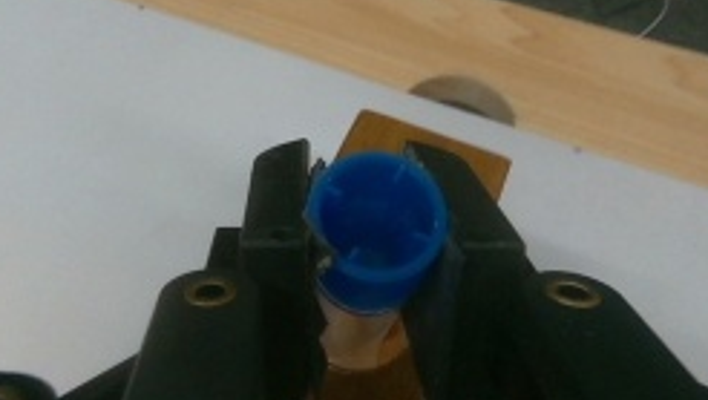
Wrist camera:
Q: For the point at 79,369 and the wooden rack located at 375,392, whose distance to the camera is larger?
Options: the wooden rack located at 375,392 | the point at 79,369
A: the point at 79,369
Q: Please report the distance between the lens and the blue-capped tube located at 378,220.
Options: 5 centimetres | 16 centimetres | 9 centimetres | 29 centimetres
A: 9 centimetres
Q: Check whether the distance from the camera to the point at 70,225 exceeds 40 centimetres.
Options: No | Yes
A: No
